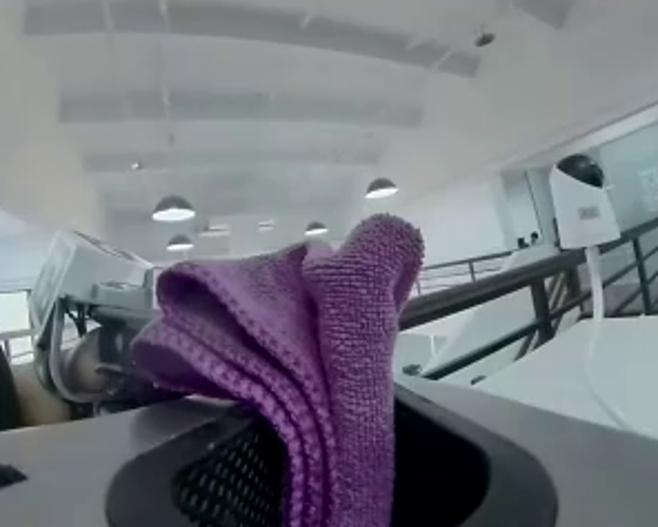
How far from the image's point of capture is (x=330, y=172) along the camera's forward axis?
728.9cm

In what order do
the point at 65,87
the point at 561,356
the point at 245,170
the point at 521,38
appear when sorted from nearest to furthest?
1. the point at 561,356
2. the point at 65,87
3. the point at 521,38
4. the point at 245,170

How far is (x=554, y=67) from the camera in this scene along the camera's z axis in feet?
11.193

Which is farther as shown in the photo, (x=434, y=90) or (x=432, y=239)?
(x=432, y=239)

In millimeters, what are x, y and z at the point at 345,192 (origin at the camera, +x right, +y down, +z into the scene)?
(400, -1709, 7868)

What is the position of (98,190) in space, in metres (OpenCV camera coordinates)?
(-4.304, -1.232, 5.425)

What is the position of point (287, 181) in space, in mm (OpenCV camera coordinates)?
(-910, -1784, 7078)

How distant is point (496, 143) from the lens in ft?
15.007

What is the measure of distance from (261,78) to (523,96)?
146.65 inches

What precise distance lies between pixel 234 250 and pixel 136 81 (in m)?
4.469

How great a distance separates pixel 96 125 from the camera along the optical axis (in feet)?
12.367

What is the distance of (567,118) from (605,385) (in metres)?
4.245

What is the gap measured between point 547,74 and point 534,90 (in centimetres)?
29.1

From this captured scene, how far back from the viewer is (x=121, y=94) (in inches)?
126.73

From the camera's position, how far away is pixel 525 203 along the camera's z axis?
564.9 centimetres

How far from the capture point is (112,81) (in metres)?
3.160

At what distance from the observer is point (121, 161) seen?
4.721 meters

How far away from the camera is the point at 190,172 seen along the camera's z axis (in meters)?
5.651

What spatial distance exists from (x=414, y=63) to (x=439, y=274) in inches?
158.82

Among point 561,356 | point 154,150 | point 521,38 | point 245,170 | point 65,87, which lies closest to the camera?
point 561,356

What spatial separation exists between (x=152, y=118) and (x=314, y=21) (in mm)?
2479

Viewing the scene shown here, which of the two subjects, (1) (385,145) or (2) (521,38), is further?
(1) (385,145)

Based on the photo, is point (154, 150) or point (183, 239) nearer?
point (154, 150)
